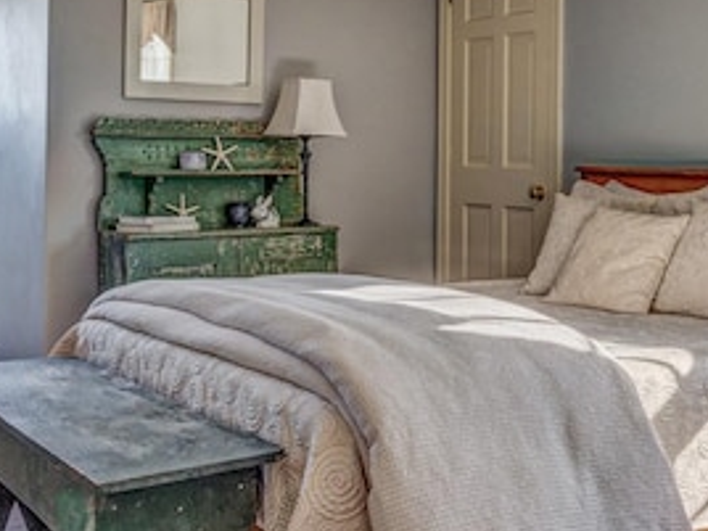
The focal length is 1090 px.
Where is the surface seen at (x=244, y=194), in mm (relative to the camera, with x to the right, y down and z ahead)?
(-515, -342, 5219)

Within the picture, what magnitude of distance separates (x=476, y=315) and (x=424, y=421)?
1.98ft

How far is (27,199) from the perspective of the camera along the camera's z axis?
4931 millimetres

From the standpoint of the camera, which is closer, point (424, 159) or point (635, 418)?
point (635, 418)

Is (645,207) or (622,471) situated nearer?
(622,471)

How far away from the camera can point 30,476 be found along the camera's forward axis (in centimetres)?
240

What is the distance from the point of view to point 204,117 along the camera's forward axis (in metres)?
5.09

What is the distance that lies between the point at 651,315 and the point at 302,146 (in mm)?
2337

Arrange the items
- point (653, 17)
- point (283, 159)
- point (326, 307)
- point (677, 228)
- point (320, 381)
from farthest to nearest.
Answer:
point (283, 159) → point (653, 17) → point (677, 228) → point (326, 307) → point (320, 381)

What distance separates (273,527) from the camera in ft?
7.32

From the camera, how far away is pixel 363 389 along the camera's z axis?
6.97 feet

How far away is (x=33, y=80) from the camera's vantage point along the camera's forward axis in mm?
4840

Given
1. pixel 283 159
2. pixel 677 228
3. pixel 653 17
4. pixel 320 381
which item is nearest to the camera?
pixel 320 381

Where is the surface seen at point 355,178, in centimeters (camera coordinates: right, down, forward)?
(1, -45, 555)

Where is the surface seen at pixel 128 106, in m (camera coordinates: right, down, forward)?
(-0.99, -0.70, 4.88)

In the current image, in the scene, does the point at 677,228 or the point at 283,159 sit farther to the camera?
the point at 283,159

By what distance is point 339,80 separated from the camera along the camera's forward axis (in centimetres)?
544

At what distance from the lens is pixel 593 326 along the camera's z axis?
10.7 ft

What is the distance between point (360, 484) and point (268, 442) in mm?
272

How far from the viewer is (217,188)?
5128 millimetres

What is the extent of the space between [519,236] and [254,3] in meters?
1.68

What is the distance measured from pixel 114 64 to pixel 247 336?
2.62 meters

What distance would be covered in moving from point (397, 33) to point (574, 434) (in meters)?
3.66
